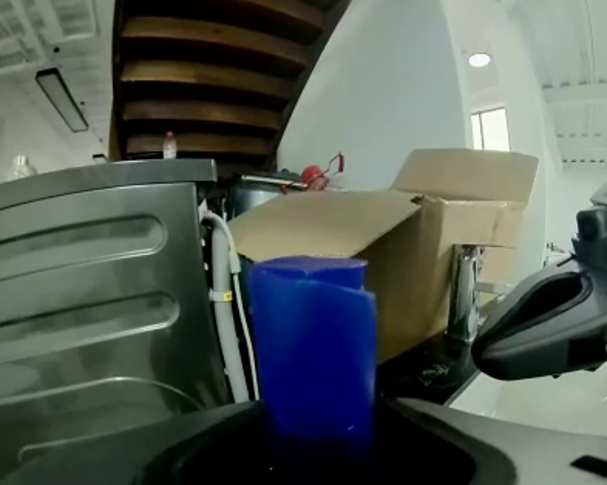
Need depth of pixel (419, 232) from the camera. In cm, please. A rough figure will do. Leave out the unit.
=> 36
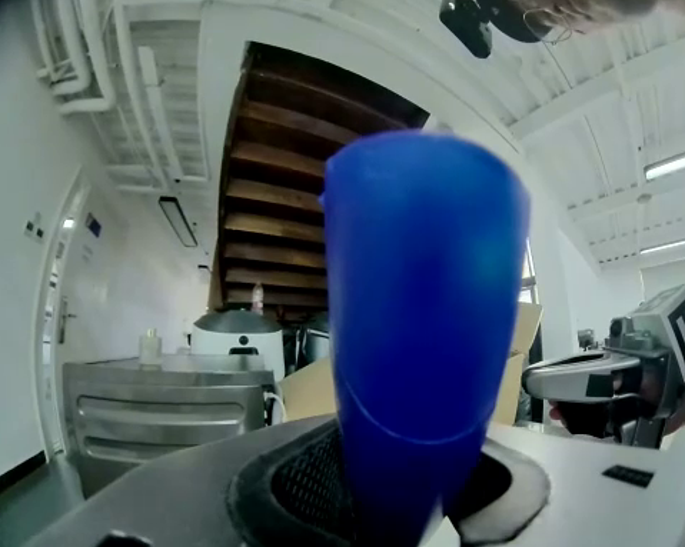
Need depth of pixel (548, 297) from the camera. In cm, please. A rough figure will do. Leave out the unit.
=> 117
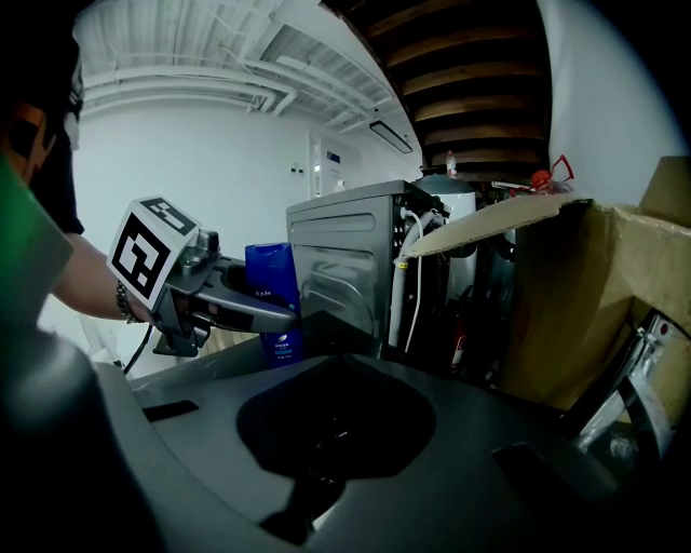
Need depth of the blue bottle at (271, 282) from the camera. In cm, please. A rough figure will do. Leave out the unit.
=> 15
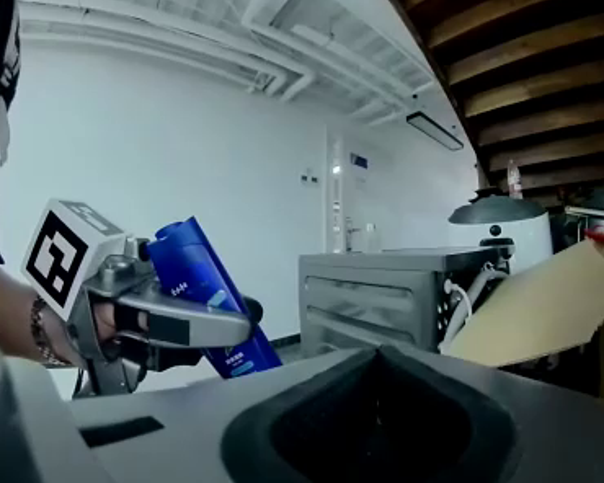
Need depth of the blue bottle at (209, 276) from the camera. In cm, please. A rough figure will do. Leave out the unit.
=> 20
